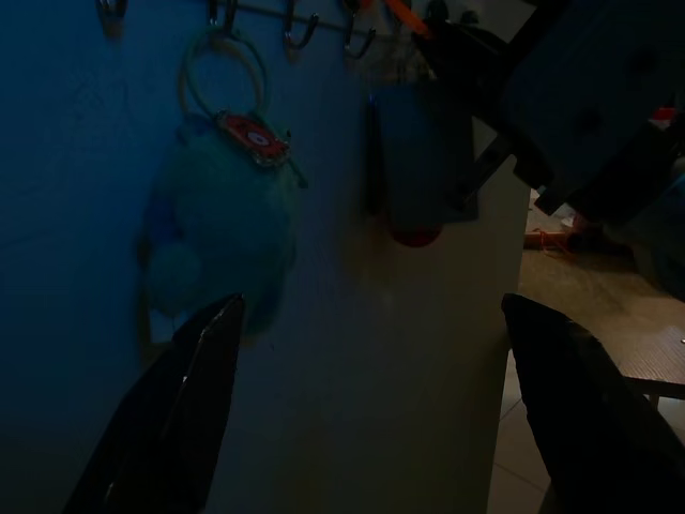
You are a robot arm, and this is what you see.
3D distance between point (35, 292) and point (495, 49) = 21 cm
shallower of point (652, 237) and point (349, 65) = Point (652, 237)
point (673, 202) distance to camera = 19 cm
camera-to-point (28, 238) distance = 15 cm
